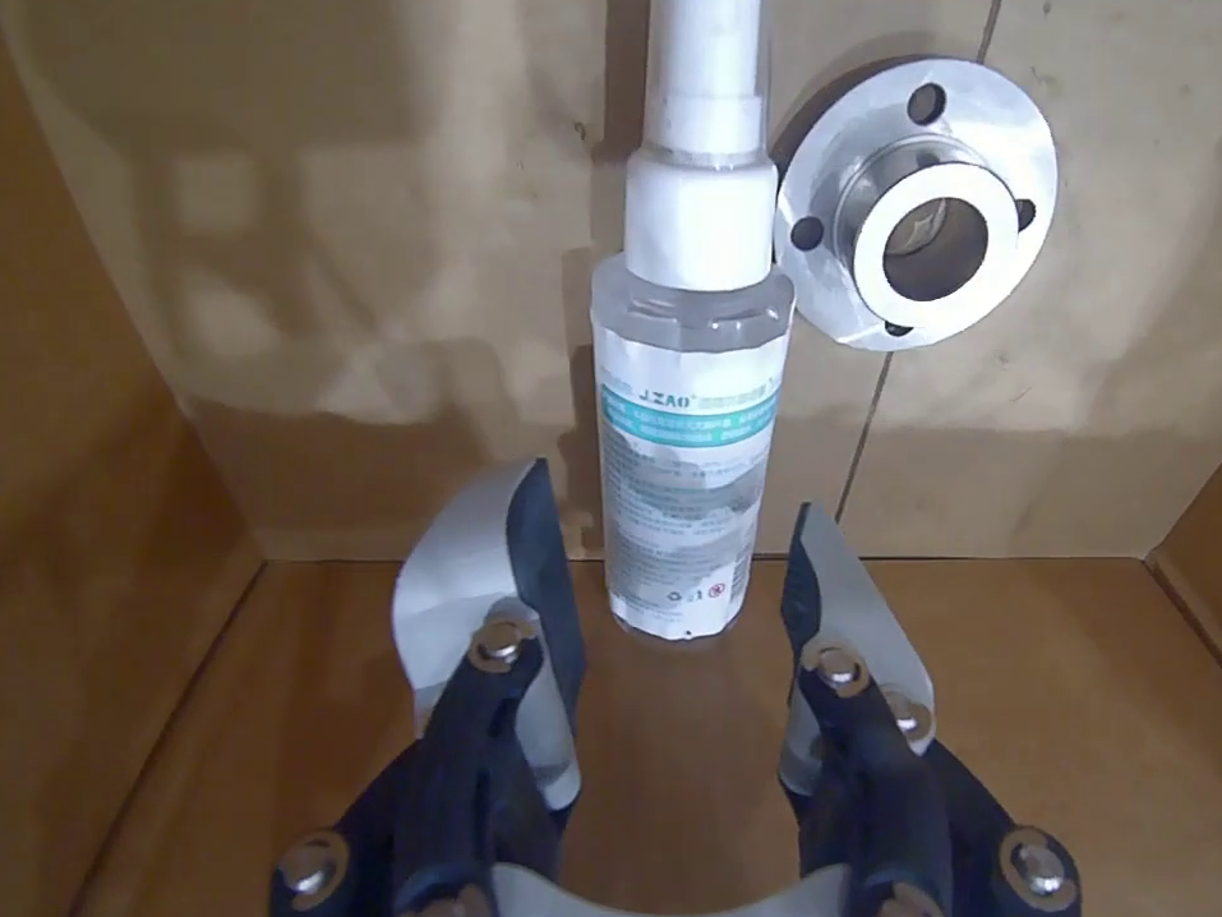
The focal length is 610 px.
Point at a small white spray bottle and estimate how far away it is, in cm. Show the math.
Position in the image: (693, 316)
Edges: (593, 292), (793, 292)
Size in pixels = 793 − 593 = 200 px
Real size ≈ 3.8 cm
Distance from the camera = focal length × real size ÷ size in pixels = 610 × 3.8 ÷ 200 = 11.6 cm
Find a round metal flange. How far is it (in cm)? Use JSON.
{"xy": [914, 207], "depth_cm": 10.6}
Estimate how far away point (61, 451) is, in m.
0.115
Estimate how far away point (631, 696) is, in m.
0.156
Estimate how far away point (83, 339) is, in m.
0.119
